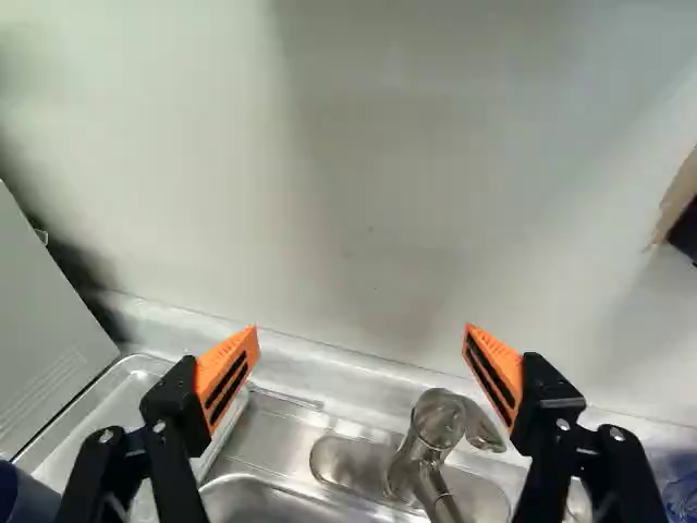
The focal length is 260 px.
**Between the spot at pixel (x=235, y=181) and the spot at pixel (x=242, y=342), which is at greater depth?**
The spot at pixel (x=235, y=181)

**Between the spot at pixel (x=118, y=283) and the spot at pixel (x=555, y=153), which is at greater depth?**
The spot at pixel (x=118, y=283)

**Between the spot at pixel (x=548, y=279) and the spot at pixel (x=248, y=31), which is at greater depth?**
The spot at pixel (x=548, y=279)

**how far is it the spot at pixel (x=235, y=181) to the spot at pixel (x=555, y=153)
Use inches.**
11.3 inches

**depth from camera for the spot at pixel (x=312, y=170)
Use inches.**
9.6 inches

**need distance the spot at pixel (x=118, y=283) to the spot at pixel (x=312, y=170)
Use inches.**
16.5 inches

